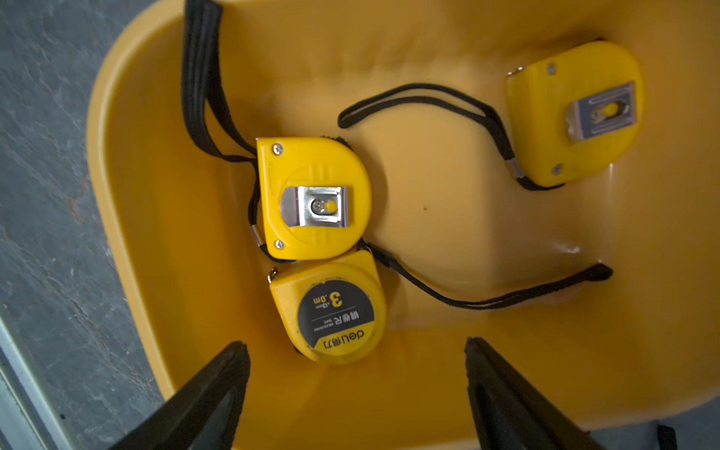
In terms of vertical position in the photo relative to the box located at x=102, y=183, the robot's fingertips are further down.
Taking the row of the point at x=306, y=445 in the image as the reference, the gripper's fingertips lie above it.
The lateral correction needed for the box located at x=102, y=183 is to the left.
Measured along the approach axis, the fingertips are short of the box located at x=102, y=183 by 1.2 cm.
